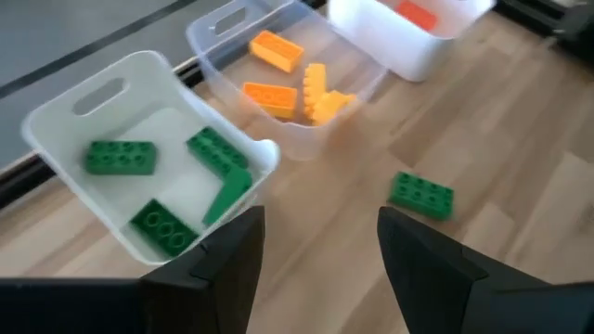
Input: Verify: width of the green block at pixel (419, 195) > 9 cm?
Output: nope
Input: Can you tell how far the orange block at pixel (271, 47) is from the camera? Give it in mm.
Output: approximately 402 mm
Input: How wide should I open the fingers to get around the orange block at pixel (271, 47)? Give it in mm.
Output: approximately 39 mm
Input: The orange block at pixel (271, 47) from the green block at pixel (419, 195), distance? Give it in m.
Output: approximately 0.266 m
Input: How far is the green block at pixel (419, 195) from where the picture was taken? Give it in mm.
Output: approximately 322 mm
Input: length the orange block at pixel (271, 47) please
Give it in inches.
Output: approximately 2.7 in
